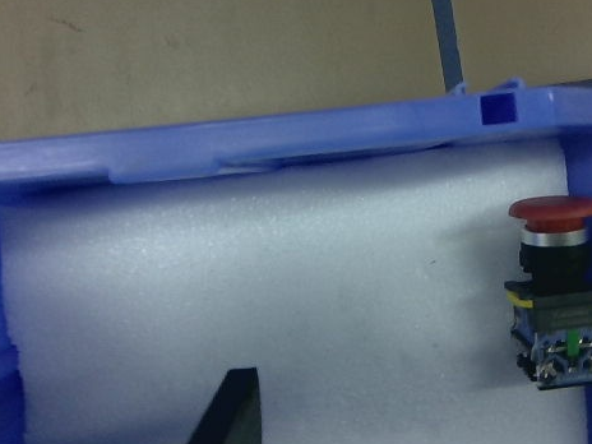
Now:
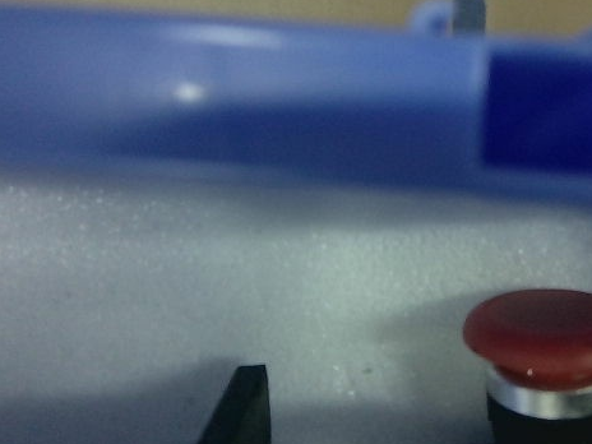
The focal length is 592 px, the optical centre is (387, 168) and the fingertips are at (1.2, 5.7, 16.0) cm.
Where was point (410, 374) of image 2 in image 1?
[457, 260]
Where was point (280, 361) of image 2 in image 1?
[384, 265]
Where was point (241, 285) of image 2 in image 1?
[354, 228]
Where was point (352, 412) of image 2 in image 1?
[430, 285]
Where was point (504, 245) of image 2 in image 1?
[493, 181]
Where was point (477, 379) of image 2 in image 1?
[499, 255]
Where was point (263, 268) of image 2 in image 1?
[366, 216]
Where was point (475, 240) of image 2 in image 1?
[477, 181]
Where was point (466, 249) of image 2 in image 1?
[473, 187]
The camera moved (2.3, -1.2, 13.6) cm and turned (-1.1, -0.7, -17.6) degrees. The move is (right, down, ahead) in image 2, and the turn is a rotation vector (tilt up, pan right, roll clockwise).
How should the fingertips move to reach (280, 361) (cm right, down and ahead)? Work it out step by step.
Match in image 1: (384, 265)
Lens distortion: small
Without the rotation = (384, 265) rotated by (1.1, 0.7, 17.6) degrees = (364, 249)
Parallax in y = 249 − 361 = -112 px
Pixels from centre = 249 − 168 = 81 px
Depth = (focal length × move down − pixels from centre × move ahead) ÷ parallax = (592 × (-1.2) − 81 × 13.6) ÷ (-112) = (-710.4 − 1101.6) ÷ (-112) = -1812 ÷ (-112) = 16.2 cm
Right of the camera = (x − centre x) × depth ÷ focal length = (280 − 387) × 16.2 ÷ 592 = -2.9 cm
Down from the camera = (y − centre y) × depth ÷ focal length = (361 − 168) × 16.2 ÷ 592 = 5.3 cm
From the fingertips = (right, down, depth) − fingertips = (-2.9, 5.3, 16.2) − (1.2, 5.7, 16.0) = (-4.1, -0.4, 0.2) cm
Between the fingers? maybe
